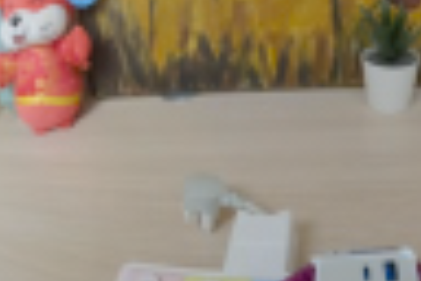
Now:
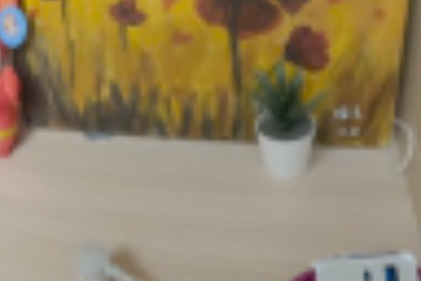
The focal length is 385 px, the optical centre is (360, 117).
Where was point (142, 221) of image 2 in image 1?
[248, 160]
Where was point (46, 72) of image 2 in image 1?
[120, 33]
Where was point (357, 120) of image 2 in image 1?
out of view
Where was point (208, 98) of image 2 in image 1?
[306, 42]
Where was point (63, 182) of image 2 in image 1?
[145, 138]
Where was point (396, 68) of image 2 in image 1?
out of view
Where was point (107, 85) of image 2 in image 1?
[194, 38]
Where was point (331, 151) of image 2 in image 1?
out of view
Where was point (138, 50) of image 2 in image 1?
out of view
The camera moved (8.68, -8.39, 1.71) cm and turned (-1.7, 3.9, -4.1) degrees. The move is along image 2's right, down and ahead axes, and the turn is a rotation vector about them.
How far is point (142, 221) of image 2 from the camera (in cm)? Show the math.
Same point in image 1: (248, 160)
Lens distortion: too large to triangulate
Depth: about 33.6 cm
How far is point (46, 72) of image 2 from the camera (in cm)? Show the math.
Same point in image 1: (120, 33)
Lens distortion: too large to triangulate
Depth: about 37.2 cm
